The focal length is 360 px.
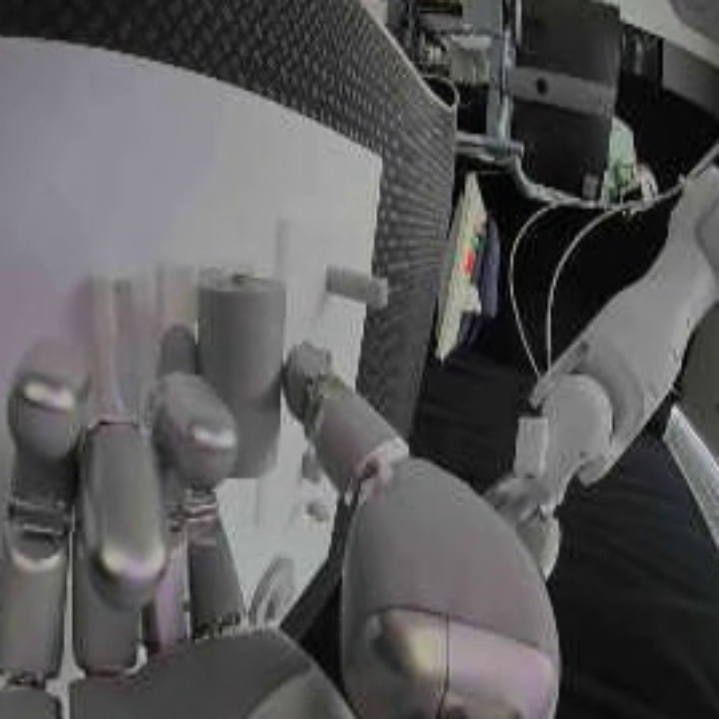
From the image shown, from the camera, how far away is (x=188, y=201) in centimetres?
13.6

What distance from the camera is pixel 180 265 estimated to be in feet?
0.454

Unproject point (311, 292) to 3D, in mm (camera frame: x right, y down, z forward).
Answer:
(-31, -36, 241)

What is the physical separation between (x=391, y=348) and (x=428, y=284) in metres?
0.200

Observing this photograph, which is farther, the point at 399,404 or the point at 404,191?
the point at 399,404

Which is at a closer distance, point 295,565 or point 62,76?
point 62,76

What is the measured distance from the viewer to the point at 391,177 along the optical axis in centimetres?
36.7

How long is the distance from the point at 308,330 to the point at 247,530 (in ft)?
0.404

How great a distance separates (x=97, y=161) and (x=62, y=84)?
0.99 inches

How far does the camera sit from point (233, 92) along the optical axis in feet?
0.488

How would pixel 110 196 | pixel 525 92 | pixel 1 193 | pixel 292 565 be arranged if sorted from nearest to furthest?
pixel 1 193, pixel 110 196, pixel 292 565, pixel 525 92

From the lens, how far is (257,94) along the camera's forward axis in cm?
16.7

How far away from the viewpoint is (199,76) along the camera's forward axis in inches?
5.06

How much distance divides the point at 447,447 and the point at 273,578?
1.818 metres

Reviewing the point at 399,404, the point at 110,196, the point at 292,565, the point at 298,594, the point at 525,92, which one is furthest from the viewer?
the point at 525,92

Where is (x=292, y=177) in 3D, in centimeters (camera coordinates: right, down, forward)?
(-3.5, -8.7, 20.4)

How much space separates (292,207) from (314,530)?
0.276 meters

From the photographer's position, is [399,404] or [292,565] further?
[399,404]

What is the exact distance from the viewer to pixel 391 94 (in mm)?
337

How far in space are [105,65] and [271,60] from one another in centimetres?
10.2

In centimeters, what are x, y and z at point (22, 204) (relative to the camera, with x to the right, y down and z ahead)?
(-9.6, -4.3, 7.3)

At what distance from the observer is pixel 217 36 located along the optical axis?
0.440 ft

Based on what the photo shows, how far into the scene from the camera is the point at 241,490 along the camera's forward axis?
0.219 m
